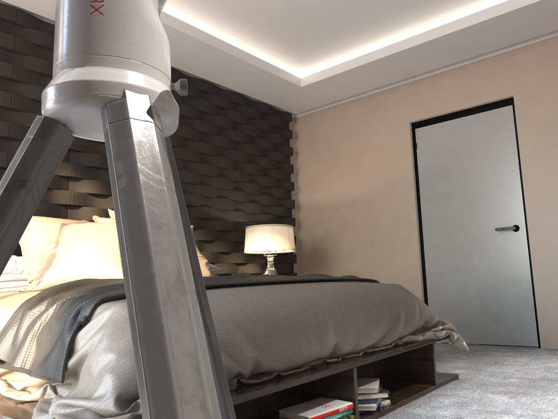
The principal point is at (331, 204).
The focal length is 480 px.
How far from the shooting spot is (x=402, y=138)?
472 cm

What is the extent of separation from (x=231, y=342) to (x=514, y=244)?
3.11 m

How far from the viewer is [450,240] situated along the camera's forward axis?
4.38 m

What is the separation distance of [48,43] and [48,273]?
1874 mm

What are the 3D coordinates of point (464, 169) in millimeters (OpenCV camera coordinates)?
(1205, -321, 4364)

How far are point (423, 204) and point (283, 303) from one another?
2950mm

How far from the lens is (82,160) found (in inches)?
136

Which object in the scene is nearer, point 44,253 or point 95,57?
point 95,57

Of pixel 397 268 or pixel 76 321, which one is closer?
pixel 76 321

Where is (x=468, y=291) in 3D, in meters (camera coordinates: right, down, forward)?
(1.21, 0.76, 4.23)

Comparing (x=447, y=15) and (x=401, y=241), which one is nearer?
(x=447, y=15)

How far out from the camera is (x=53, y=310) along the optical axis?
5.30 ft

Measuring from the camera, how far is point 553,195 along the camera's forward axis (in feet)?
12.6

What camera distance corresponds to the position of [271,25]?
3.93 m

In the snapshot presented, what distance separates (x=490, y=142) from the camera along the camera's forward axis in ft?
13.9

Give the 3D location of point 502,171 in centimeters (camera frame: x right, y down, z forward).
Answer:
(148, -29, 415)

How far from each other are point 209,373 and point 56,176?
353 centimetres

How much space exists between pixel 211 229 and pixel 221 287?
97.9 inches

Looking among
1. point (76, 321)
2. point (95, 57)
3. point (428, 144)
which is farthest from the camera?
point (428, 144)

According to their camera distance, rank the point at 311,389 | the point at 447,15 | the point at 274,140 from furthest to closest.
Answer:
the point at 274,140 → the point at 447,15 → the point at 311,389

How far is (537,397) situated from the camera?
231 cm

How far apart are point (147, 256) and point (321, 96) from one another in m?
4.86

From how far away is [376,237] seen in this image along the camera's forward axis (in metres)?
4.80
